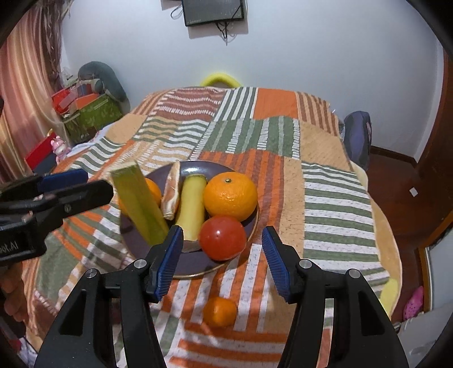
<question>Suppose the grey cushion at (104, 72) and a cup placed at the exact middle of the image trade positions. Which way does the cup travel, left or right?
A) right
B) left</question>
<answer>B</answer>
<question>Dragging the grey cushion at (104, 72) to the right in the image: away from the centre or toward the centre?
A) toward the centre
B) away from the centre</question>
<answer>A</answer>
